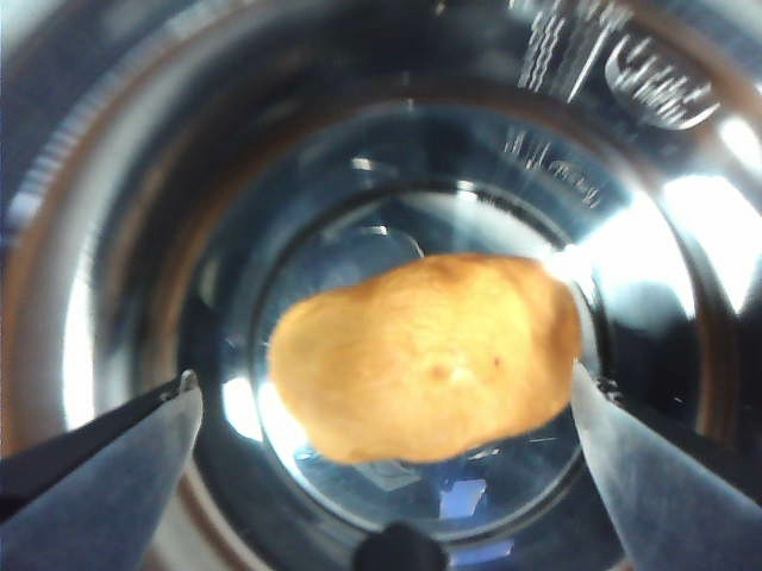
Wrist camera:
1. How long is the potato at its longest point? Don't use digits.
Nine centimetres
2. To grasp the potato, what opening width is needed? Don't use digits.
Six centimetres
